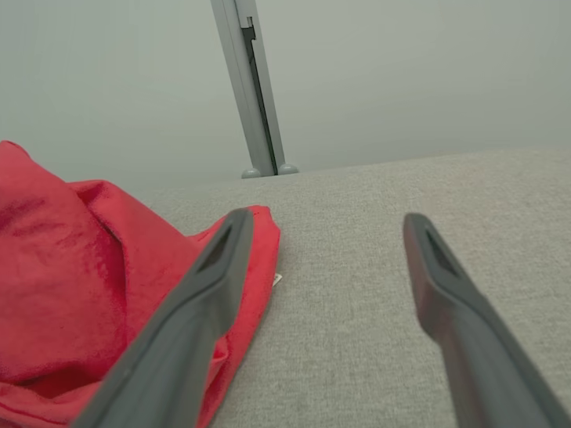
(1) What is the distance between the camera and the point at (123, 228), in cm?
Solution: Maybe 20.1 centimeters.
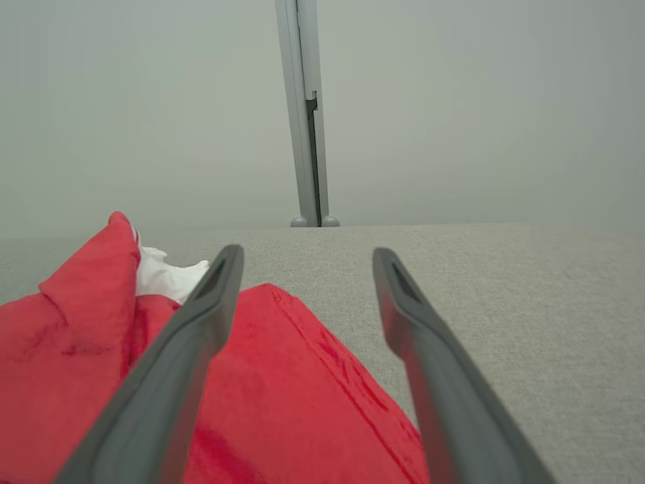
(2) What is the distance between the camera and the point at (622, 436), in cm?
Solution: Maybe 17.3 centimeters.
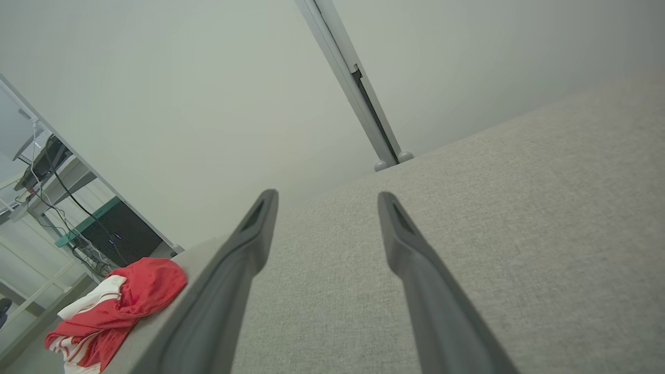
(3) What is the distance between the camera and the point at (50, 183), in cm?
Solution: Maybe 111.6 centimeters.
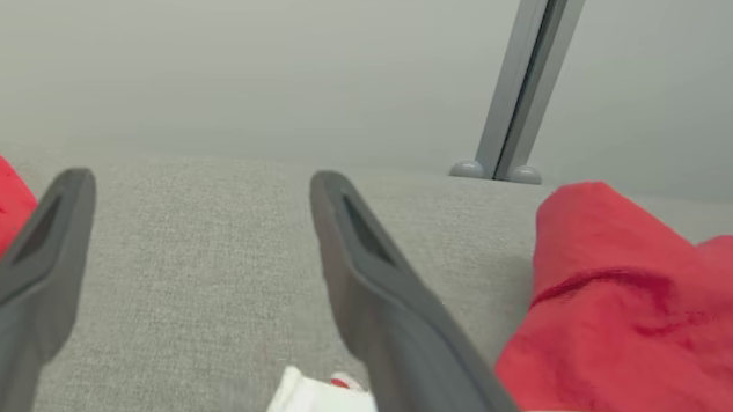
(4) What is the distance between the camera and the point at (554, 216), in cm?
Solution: Maybe 30.6 centimeters.
